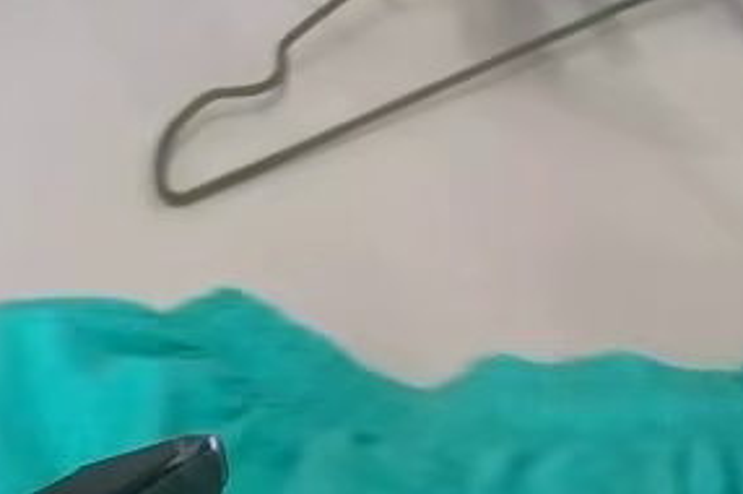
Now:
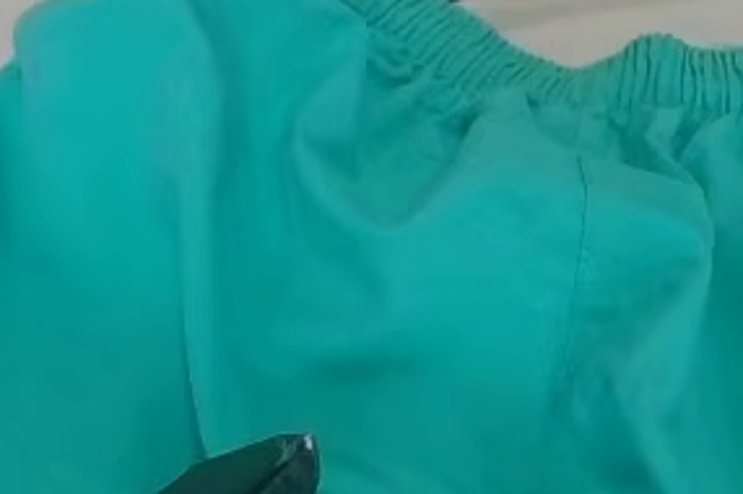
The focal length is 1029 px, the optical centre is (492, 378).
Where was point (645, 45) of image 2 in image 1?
[487, 371]
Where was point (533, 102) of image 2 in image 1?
[366, 439]
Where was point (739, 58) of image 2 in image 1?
[582, 374]
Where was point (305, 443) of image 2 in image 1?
on the gripper
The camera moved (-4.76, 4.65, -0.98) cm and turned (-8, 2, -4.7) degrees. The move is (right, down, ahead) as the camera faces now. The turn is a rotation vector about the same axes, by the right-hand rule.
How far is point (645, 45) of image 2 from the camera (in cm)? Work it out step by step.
In image 1: (487, 371)
Lens distortion: small
Without the rotation = (487, 371) rotated by (8, -2, 4.7) degrees = (457, 224)
Shift in x = 457 - 645 = -188 px
Pixels from centre = 457 - 492 = -35 px
Depth = (focal length · move right - pixels from centre · move ahead) / shift = (1029 · (-4.76) - (-35) · (-0.98)) / (-188) = (-4898.04 - 34.3) / (-188) = -4932.34 / (-188) = 26.2 cm
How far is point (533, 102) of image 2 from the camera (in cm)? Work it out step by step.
In image 1: (366, 439)
Lens distortion: small
Without the rotation = (366, 439) rotated by (8, -2, 4.7) degrees = (330, 283)
Shift in x = 330 - 533 = -203 px
Pixels from centre = 330 - 492 = -162 px
Depth = (focal length · move right - pixels from centre · move ahead) / shift = (1029 · (-4.76) - (-162) · (-0.98)) / (-203) = (-4898.04 - 158.76) / (-203) = -5056.8 / (-203) = 24.9 cm
